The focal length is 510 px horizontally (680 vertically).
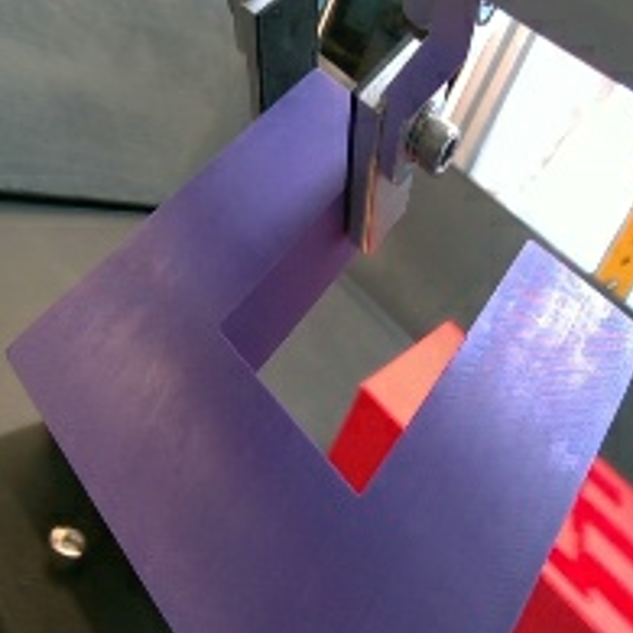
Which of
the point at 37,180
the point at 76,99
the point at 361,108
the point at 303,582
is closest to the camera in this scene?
the point at 303,582

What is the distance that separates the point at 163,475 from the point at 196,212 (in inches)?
2.84

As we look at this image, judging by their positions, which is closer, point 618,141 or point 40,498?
point 40,498

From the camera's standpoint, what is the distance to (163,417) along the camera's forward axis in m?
0.148

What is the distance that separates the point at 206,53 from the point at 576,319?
0.444 m

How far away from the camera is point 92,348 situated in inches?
6.10

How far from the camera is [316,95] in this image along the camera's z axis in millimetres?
208

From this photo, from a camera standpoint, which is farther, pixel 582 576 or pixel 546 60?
pixel 546 60

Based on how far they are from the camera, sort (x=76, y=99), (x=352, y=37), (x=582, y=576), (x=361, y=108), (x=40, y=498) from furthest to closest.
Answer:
(x=352, y=37) > (x=76, y=99) > (x=582, y=576) > (x=40, y=498) > (x=361, y=108)

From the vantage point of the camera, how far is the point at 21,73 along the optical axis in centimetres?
32.3

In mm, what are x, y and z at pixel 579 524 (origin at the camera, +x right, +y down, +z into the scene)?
(169, 100, 336)

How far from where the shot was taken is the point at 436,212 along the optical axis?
0.564m

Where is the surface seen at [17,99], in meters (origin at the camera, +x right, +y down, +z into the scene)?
(-0.197, -0.107, 0.319)

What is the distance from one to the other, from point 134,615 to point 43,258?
0.187 meters

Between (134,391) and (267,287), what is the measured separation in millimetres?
52

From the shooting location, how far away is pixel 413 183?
1.878 ft

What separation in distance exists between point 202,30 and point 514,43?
1.215 feet

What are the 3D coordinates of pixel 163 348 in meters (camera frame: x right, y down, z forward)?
(-0.048, 0.007, 0.157)

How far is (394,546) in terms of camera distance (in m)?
0.137

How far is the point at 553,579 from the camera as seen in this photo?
250 mm

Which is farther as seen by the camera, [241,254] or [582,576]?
[582,576]

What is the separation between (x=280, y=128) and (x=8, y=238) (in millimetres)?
189

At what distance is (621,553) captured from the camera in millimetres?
353
